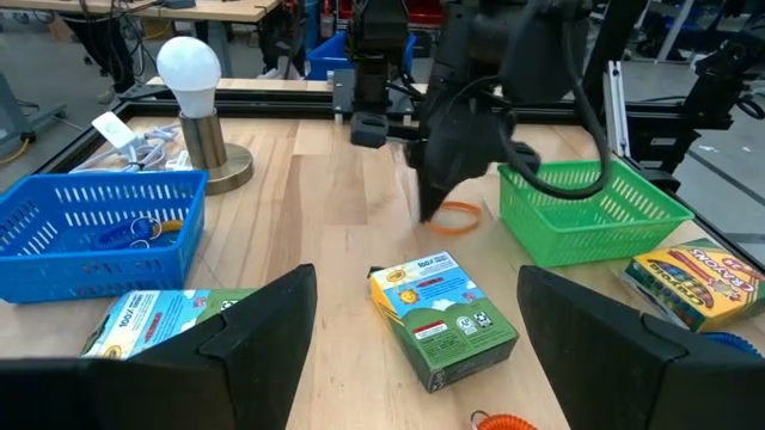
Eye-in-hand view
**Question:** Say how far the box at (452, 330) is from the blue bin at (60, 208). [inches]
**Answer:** 14.4 in

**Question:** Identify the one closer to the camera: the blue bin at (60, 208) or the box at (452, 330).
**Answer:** the box

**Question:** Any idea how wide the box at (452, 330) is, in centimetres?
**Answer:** 7.3 cm

